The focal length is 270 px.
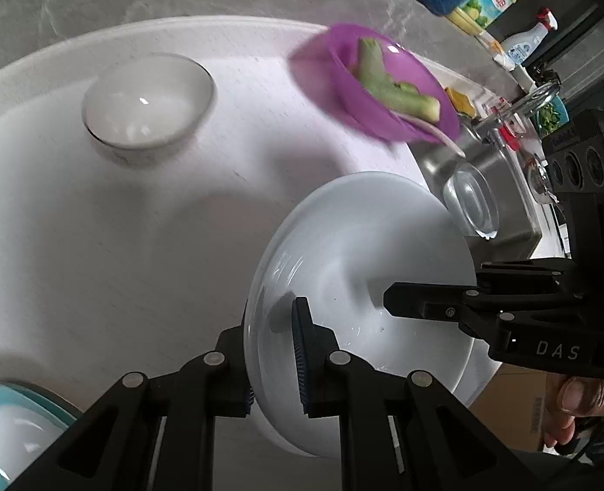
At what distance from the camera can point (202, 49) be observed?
0.284 m

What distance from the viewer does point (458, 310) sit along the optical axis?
129mm

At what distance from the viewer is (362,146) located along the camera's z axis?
0.373 metres

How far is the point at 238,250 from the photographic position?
0.261 metres

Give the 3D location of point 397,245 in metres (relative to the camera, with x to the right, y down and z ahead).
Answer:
(0.061, 0.000, 0.162)

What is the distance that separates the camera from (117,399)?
51 mm

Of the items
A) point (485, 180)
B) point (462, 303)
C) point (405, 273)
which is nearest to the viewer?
point (462, 303)

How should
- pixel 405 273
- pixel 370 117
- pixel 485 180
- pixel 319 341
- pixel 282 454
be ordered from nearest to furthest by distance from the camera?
pixel 319 341 < pixel 405 273 < pixel 282 454 < pixel 370 117 < pixel 485 180

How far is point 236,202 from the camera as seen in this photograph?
27.2cm

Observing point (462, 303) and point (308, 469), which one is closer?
point (462, 303)

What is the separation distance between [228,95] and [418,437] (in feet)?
1.247

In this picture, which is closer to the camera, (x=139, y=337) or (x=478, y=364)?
(x=139, y=337)

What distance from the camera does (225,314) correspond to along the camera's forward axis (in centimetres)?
24.1

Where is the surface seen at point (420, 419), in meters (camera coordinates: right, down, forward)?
(0.032, 0.045, 0.053)

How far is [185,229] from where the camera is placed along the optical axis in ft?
0.805

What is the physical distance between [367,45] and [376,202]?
1.160ft

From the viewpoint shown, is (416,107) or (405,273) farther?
(416,107)

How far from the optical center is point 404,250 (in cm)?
16.3

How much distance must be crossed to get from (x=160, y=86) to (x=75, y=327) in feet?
0.945

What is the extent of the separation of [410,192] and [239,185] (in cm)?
19.6

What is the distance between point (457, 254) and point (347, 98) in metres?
0.302

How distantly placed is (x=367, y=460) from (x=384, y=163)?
0.396m

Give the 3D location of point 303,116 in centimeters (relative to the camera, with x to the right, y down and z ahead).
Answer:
(0.4, -18.0, 34.3)
